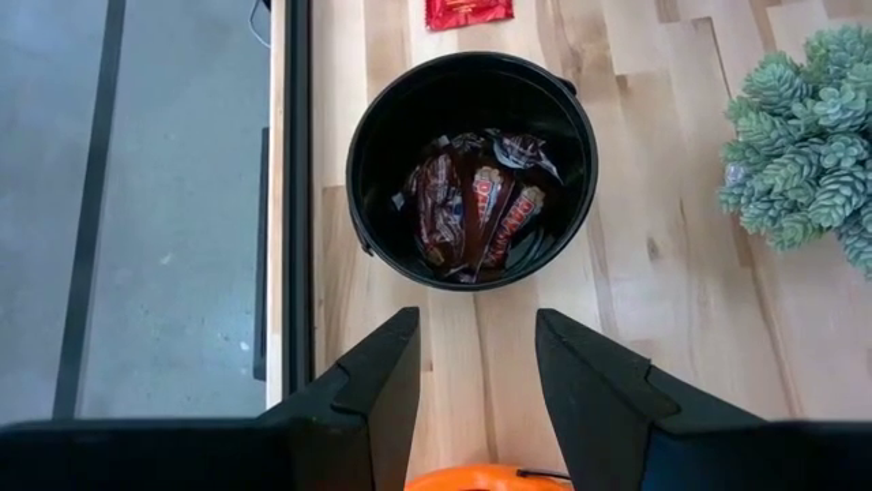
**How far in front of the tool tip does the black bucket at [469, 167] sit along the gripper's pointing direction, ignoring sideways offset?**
Approx. 22.8 cm.

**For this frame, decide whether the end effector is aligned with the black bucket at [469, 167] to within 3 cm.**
yes

